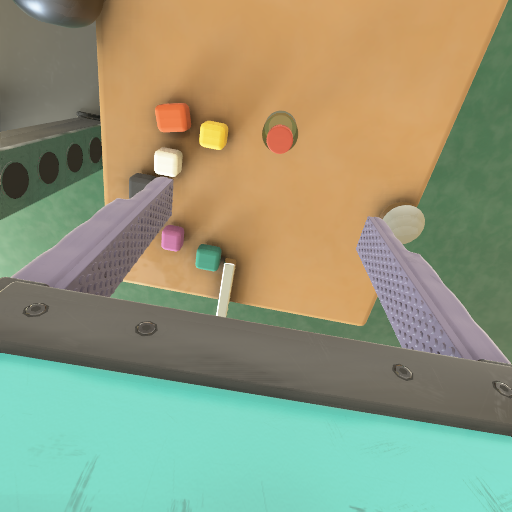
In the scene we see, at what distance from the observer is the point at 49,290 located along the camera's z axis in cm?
7.7

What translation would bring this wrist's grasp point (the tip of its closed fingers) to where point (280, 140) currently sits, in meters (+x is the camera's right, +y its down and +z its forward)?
(0.014, -0.078, 0.086)

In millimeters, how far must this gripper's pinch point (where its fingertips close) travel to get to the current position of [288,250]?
242

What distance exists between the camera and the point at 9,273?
1501 millimetres

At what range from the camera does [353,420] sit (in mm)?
60

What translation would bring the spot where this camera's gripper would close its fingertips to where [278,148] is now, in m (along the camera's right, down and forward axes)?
(0.013, -0.072, 0.089)

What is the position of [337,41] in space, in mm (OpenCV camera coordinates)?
(82, -216, 329)

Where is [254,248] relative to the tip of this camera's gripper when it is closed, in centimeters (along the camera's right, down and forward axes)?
(-1.0, 1.5, 24.1)

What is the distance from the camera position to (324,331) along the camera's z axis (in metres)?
1.529

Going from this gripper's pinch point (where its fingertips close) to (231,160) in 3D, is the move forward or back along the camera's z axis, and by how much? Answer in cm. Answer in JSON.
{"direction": "forward", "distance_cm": 18.6}

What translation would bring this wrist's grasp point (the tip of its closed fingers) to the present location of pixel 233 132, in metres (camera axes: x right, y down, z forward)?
(-0.034, -0.117, 0.171)

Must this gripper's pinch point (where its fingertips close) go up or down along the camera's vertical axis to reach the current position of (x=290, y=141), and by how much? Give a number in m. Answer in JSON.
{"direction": "up", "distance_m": 0.077}

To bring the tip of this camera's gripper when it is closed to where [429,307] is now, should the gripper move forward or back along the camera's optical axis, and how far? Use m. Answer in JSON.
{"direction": "back", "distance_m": 0.084}

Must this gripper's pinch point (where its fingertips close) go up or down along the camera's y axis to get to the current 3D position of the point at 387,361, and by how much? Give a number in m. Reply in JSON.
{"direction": "down", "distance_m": 0.050}

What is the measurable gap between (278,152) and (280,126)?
22 mm

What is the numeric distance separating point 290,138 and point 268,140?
20 millimetres

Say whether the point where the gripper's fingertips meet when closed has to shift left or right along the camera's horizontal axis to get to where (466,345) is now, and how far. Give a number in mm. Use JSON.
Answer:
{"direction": "right", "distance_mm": 60}

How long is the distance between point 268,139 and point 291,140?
0.021 m

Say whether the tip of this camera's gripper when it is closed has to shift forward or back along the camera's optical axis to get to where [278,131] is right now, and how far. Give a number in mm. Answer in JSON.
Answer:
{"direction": "forward", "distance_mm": 82}

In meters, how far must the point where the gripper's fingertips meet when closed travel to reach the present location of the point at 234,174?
0.211
